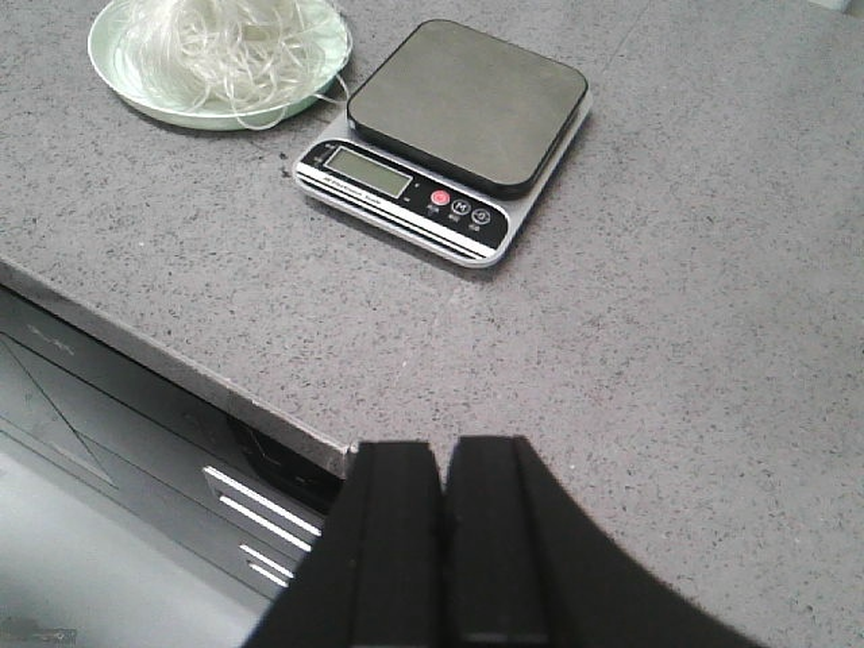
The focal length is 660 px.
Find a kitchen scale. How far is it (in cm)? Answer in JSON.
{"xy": [446, 147], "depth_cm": 43.6}
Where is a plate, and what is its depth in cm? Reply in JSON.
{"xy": [118, 73], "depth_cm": 47.3}
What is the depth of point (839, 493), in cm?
36.6
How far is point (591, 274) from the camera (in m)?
0.435
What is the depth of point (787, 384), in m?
0.404
